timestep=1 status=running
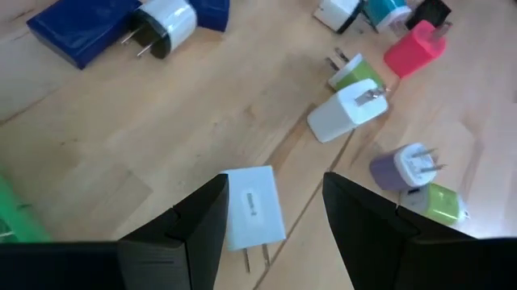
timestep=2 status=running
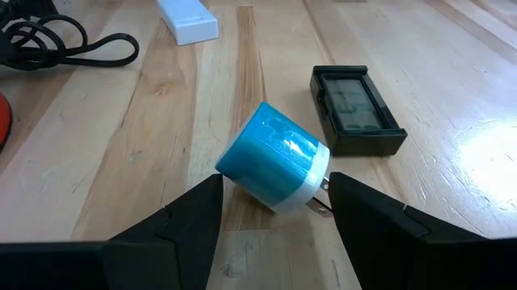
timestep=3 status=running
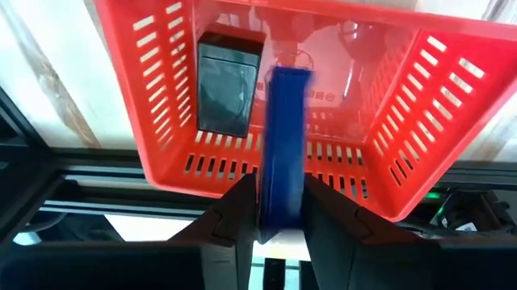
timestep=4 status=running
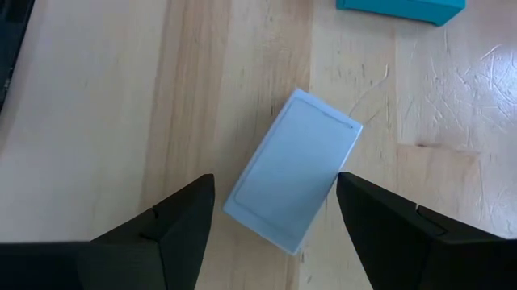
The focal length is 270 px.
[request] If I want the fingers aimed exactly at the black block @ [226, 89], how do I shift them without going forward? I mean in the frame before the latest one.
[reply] It needs 29 mm left and 32 mm up.
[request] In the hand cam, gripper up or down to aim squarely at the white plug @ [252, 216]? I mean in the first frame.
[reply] Looks like down.
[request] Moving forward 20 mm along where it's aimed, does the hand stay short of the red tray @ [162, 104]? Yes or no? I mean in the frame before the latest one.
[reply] Yes
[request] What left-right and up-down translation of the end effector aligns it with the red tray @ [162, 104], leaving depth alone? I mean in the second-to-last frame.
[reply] The offset is 63 mm left and 25 mm up.
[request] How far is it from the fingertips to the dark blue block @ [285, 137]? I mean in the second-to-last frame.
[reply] Around 29 mm, I'd say.
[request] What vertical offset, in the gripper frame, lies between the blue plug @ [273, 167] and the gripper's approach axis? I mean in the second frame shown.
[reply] That's 15 mm up, gripper frame.
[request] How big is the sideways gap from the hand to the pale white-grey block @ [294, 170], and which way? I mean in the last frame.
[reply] 5 mm right, more or less.
